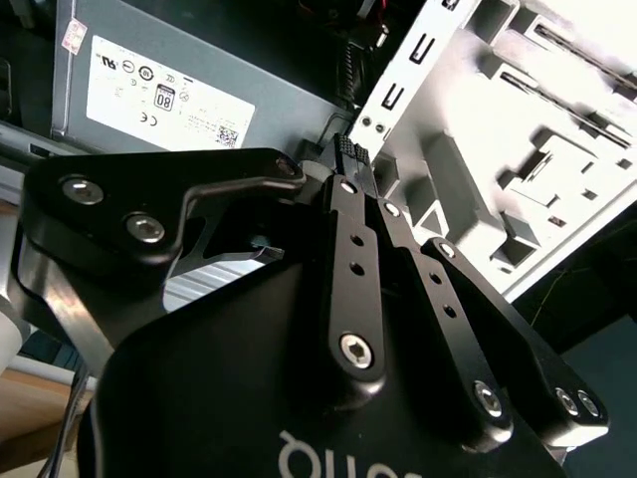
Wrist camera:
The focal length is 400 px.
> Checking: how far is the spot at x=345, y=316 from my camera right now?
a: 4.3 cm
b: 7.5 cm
b
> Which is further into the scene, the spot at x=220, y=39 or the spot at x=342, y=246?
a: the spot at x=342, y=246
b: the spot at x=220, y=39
b
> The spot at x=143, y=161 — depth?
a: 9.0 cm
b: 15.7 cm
a
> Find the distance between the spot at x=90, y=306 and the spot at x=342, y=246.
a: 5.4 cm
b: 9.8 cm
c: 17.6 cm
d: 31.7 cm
a
